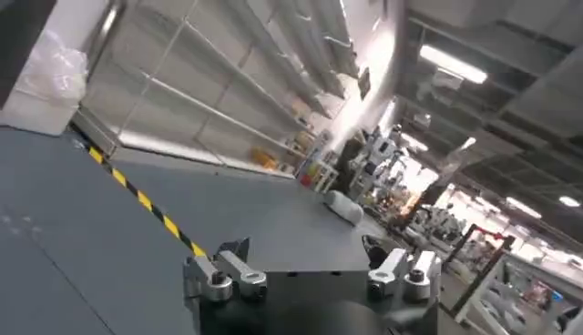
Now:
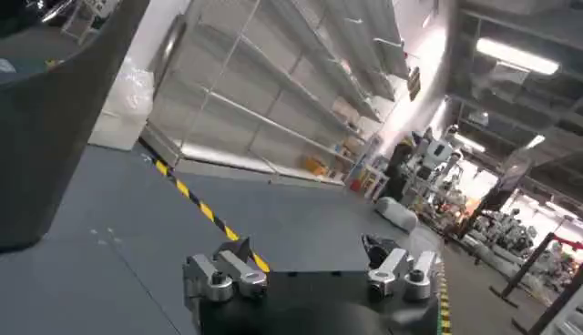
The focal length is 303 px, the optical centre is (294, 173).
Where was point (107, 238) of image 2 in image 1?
[24, 226]
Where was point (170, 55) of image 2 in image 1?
[107, 37]
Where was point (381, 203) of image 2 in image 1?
[329, 196]
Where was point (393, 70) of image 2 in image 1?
[343, 69]
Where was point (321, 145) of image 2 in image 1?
[271, 138]
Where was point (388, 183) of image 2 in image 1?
[338, 177]
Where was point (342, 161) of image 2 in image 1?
[294, 155]
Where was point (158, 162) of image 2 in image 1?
[92, 149]
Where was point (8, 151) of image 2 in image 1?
out of view
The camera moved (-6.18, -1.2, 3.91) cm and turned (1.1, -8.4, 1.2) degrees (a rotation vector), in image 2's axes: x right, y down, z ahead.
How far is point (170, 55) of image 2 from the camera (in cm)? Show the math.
Match in image 1: (107, 37)
Lens distortion: small
With the camera's turn undone = (107, 37) rotated by (-1.1, 8.4, -1.2) degrees = (162, 57)
Parallax in x = 162 - 170 = -8 px, too small to triangulate
Depth ~ 154.6 cm
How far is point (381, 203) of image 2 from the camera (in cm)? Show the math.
Match in image 1: (329, 196)
Lens distortion: small
With the camera's turn undone = (329, 196) rotated by (-1.1, 8.4, -1.2) degrees = (376, 201)
Parallax in x = 376 - 381 = -5 px, too small to triangulate
Depth ~ 413.8 cm
